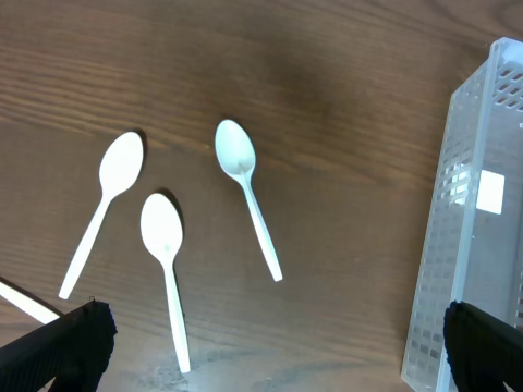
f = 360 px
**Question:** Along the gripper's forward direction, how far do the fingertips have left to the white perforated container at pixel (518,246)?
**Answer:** approx. 0.249 m

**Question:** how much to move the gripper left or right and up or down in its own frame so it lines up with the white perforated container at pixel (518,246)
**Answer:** right by 0.264 m, down by 0.144 m

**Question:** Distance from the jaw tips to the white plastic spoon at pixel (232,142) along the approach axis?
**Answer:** approx. 0.279 m

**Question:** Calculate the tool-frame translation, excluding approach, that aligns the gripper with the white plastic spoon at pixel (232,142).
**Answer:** left by 0.044 m, down by 0.036 m

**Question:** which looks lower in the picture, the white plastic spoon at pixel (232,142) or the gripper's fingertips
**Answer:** the gripper's fingertips

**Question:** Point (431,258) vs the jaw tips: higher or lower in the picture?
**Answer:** higher

